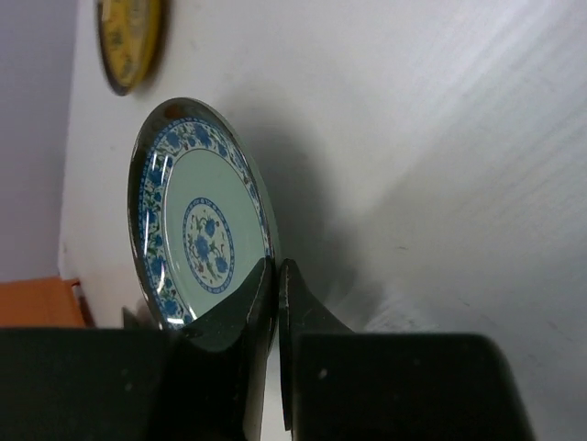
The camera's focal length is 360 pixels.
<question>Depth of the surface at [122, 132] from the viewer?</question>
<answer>Around 38.2 cm</answer>
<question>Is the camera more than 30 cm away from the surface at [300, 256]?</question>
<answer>Nope</answer>
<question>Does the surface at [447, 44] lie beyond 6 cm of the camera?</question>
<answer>Yep</answer>
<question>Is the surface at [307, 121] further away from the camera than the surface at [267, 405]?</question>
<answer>Yep</answer>
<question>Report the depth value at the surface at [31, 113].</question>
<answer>Around 59.0 cm</answer>
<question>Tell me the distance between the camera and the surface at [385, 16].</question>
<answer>Around 12.9 cm</answer>
